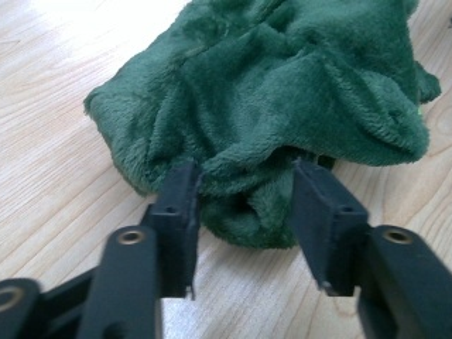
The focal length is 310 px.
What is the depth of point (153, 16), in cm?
24.5
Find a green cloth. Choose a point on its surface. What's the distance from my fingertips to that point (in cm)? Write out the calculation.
Where the fingertips would meet: pixel (241, 190), depth: about 11.4 cm
Green cloth: pixel (273, 81), depth: about 12.3 cm
Ahead = object depth - fingertip depth = 12.3 - 11.4 = 0.9 cm
Right of the fingertips: about 1.4 cm
Down from the fingertips: about -4.3 cm
Distance = sqrt(ahead^2 + right^2 + down^2) = sqrt(0.9^2 + 1.4^2 + (-4.3)^2) = 4.6 cm
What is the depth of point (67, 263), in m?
0.14
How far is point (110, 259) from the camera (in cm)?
6.4
